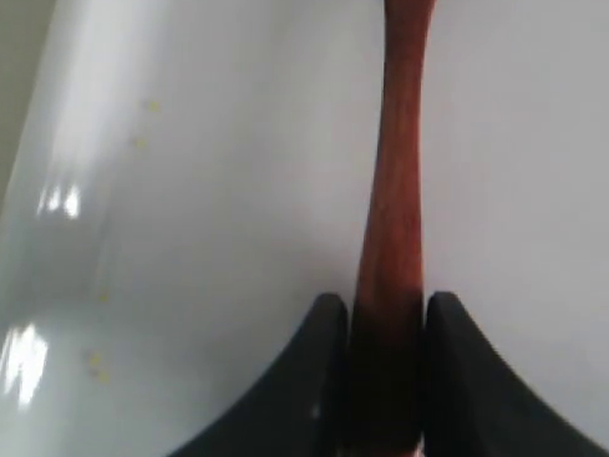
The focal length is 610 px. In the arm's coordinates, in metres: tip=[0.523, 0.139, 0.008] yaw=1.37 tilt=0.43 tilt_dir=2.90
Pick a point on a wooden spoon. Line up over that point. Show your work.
Wooden spoon: pixel (392, 189)
Going straight down, the gripper lands at: (385, 338)
Gap right in the picture ≈ 0.000 m
Gap up in the picture ≈ 0.028 m
Picture right, in the arm's axes = (cos(yaw), sin(yaw)) = (cos(1.37), sin(1.37)) = (0.199, 0.980)
Picture up, in the arm's axes = (-sin(yaw), cos(yaw)) = (-0.980, 0.199)
Move = gap right × picture right + gap up × picture up = 0.000 × (0.199, 0.980) + 0.028 × (-0.980, 0.199) = (-0.027, 0.006) m
New position = tip + move = (0.523, 0.139) + (-0.027, 0.006) = (0.496, 0.145) m
Length of the move = √((-0.027)² + 0.006²) = 0.028 m
Lined up before the move (within 0.02 m)? 0.028 ≥ 0.02, so no
